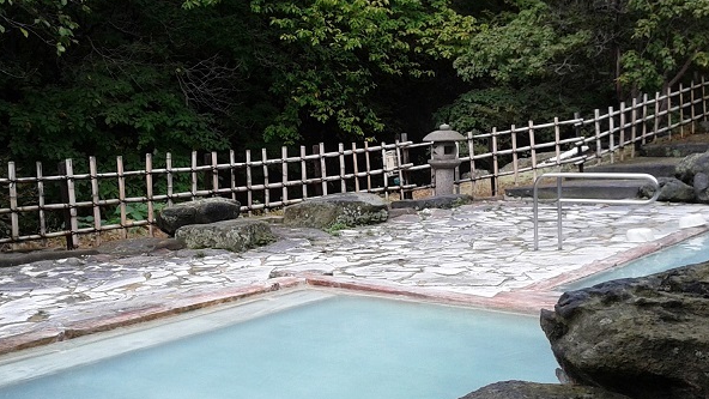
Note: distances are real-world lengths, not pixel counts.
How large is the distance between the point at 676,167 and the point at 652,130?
467 cm

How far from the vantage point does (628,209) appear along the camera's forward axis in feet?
38.7

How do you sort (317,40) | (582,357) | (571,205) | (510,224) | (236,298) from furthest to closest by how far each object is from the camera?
(317,40)
(571,205)
(510,224)
(236,298)
(582,357)

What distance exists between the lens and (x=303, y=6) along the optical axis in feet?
51.5

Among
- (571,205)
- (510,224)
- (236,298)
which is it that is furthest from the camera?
(571,205)

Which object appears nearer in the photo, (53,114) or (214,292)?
(214,292)

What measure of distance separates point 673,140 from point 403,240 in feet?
33.1

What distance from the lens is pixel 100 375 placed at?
4777 mm

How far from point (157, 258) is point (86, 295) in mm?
1982

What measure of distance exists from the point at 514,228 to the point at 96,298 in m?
5.46

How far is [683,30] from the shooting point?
16081 mm

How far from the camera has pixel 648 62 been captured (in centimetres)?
1574

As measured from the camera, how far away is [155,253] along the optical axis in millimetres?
9086

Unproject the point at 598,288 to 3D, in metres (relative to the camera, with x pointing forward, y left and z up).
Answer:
(3.54, -1.08, -0.39)

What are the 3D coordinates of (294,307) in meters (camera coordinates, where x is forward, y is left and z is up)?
(6.23, 0.48, -0.85)

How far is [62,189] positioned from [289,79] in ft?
22.9

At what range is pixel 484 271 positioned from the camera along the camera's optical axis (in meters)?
7.08

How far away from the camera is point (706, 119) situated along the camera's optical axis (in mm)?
18564

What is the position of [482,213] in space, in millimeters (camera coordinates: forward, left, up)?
(11805, -1883, -215)

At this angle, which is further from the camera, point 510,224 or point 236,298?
point 510,224

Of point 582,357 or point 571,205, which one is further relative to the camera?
point 571,205

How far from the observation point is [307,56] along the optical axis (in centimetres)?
1621

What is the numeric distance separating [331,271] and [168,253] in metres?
2.57
